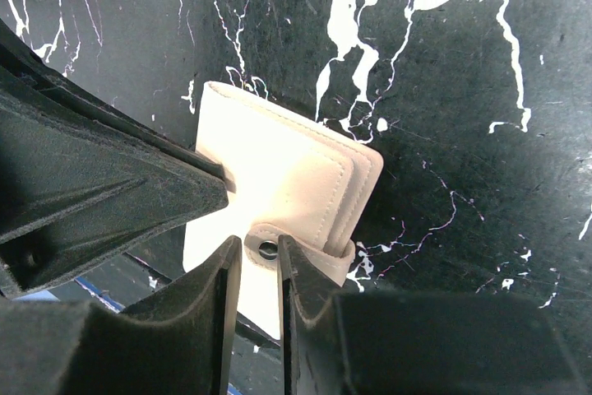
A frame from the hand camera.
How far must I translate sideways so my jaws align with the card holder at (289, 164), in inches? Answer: 0.5 inches to the right
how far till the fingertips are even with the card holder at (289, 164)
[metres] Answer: ~0.017 metres
